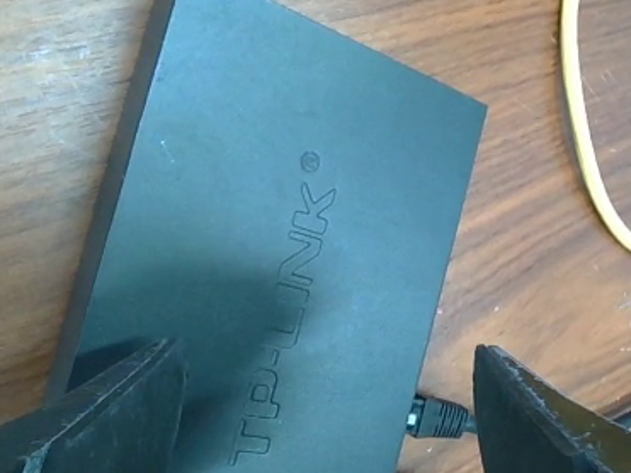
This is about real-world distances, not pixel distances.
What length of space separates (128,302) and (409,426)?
104mm

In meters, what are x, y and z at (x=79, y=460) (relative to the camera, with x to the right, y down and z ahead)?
(-0.033, 0.031, 0.094)

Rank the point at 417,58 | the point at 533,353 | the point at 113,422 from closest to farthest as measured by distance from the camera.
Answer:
the point at 113,422 < the point at 417,58 < the point at 533,353

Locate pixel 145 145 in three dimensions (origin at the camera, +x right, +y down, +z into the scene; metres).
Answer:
(-0.039, -0.021, 0.158)

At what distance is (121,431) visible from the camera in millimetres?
110

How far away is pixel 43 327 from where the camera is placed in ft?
0.572

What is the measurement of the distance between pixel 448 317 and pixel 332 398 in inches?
2.64

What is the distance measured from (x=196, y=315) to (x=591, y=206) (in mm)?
175

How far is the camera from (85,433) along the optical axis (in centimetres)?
9.5

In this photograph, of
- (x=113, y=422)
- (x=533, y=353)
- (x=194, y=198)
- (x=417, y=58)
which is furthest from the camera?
(x=533, y=353)

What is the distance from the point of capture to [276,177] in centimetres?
17.3

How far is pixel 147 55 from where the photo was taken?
16.9 centimetres

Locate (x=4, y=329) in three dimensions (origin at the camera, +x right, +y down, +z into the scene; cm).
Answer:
(-7.7, 2.3, 17.0)

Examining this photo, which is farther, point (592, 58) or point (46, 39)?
point (592, 58)

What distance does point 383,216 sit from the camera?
0.621 feet

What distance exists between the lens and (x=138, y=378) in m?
0.119

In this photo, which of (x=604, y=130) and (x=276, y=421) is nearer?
(x=276, y=421)

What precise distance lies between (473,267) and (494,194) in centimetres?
2.8

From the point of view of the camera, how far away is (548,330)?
259 millimetres

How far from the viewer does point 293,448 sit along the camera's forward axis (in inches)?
7.15

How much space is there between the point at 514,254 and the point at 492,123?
5.0 cm

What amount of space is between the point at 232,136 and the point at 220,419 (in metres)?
0.072

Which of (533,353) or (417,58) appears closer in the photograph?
(417,58)
